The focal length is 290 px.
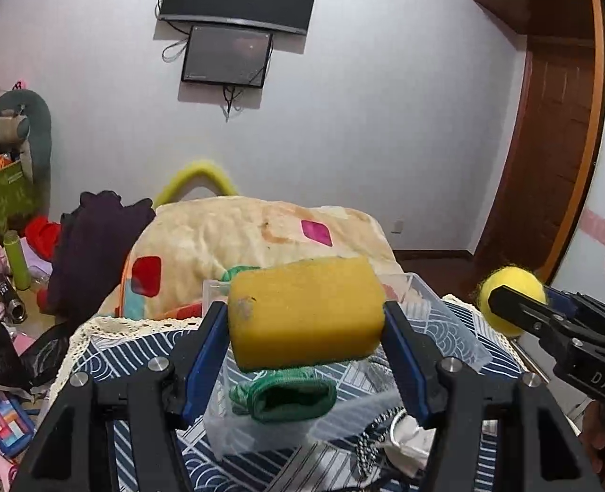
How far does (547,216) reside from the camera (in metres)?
1.47

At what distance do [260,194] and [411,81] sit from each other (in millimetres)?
1124

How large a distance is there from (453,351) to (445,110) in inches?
71.39

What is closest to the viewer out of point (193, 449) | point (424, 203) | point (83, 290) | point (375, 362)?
point (193, 449)

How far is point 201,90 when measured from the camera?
47.31 inches

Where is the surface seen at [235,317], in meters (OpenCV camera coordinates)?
(-0.024, 0.025, 0.100)

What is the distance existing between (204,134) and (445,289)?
5.888 feet

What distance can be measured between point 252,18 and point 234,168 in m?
0.78

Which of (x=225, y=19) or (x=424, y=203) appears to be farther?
(x=424, y=203)

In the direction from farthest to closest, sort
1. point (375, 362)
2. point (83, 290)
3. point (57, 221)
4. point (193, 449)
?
1. point (57, 221)
2. point (83, 290)
3. point (375, 362)
4. point (193, 449)

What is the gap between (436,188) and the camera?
187.3 cm

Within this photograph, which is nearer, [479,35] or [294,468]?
[294,468]

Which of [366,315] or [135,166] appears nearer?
[366,315]

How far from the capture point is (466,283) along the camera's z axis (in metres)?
1.95

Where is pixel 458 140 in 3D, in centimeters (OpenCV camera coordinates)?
(109.0, -72.4, 172.0)

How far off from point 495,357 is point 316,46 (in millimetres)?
1497

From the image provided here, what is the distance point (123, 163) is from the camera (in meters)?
1.25

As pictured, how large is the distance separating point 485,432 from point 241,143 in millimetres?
1472

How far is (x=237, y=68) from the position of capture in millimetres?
1135

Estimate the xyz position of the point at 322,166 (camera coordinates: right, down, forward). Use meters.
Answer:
(0.109, -0.440, 1.575)

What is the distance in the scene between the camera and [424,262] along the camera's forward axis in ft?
6.89

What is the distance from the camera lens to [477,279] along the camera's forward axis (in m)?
2.03

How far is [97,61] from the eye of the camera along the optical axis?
3.099 ft
